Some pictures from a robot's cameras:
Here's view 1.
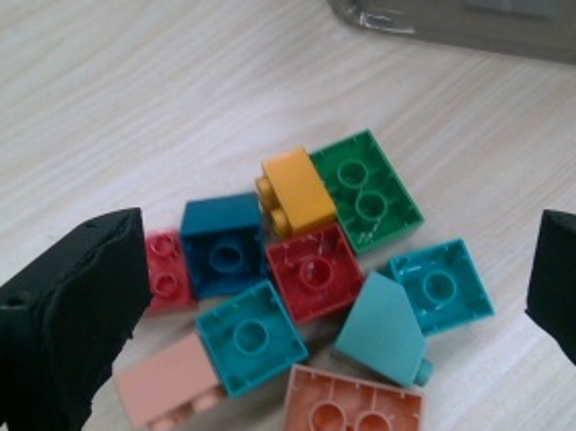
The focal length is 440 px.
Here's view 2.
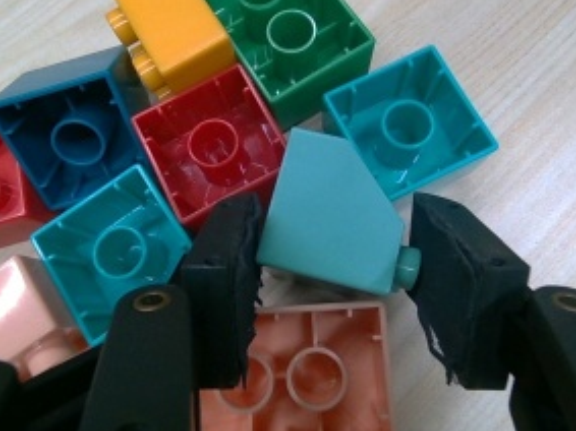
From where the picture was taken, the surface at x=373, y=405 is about 0.09 metres away.
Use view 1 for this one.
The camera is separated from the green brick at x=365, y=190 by 0.19 metres.
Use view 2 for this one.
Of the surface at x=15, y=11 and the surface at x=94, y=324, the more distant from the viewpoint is the surface at x=15, y=11.
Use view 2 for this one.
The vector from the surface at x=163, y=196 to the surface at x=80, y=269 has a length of 0.03 metres.
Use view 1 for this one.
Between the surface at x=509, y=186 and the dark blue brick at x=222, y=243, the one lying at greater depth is the surface at x=509, y=186.
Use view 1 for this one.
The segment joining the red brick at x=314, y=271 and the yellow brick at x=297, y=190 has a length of 0.03 metres.
